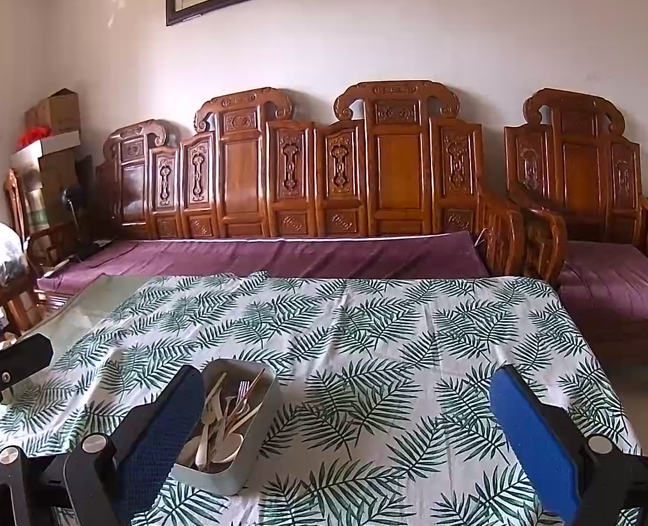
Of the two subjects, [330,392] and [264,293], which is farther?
[264,293]

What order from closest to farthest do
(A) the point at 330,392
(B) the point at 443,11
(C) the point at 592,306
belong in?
(A) the point at 330,392, (C) the point at 592,306, (B) the point at 443,11

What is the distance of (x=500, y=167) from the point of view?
4.400 feet

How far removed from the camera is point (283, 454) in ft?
1.374

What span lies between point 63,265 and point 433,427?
1.840 m

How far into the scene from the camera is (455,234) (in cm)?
133.3

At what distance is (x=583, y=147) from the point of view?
1.145 m

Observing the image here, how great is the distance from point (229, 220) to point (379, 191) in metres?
0.707

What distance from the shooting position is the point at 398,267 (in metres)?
1.118

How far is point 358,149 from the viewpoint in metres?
1.414

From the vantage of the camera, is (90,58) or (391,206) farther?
(90,58)

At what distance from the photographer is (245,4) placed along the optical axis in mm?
1316

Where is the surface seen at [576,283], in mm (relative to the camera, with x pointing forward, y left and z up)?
(859, -753, -56)

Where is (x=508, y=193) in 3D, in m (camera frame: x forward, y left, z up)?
(1.238, -0.723, 0.279)

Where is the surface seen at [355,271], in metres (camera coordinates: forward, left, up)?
(1.145, -0.101, -0.026)

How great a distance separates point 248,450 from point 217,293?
52.3 cm

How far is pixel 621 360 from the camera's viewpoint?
29.76 inches

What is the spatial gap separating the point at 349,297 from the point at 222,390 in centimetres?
36.8

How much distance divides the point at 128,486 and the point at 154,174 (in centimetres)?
191.4

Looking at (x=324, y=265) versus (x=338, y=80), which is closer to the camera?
(x=324, y=265)

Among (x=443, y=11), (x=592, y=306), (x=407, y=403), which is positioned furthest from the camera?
(x=443, y=11)

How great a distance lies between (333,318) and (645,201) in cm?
146.8

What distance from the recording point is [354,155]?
1423 millimetres
